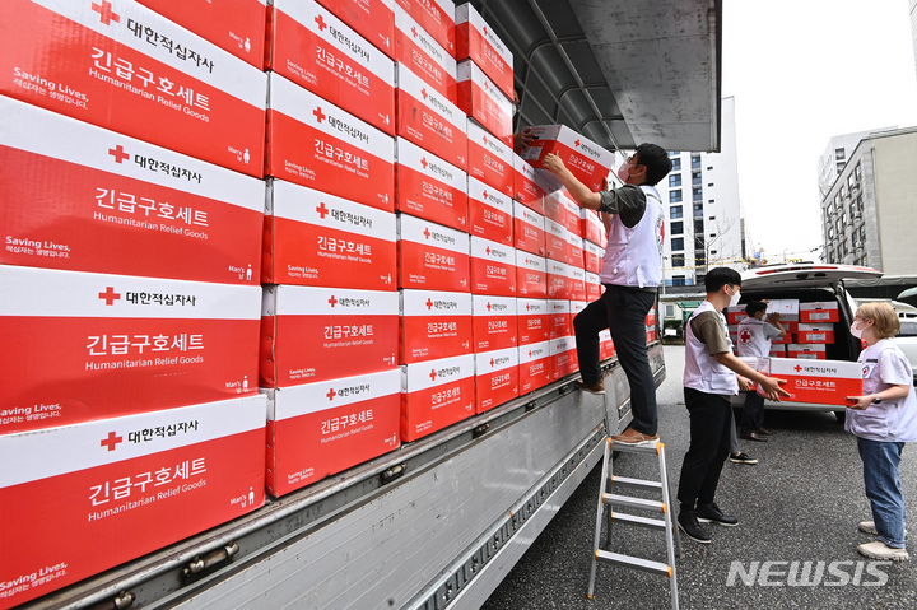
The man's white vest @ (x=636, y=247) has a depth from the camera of 3.01 m.
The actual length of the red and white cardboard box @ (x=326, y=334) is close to 0.44 m.
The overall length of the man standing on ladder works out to 1.69 m.
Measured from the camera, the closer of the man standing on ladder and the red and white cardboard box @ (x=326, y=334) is the red and white cardboard box.
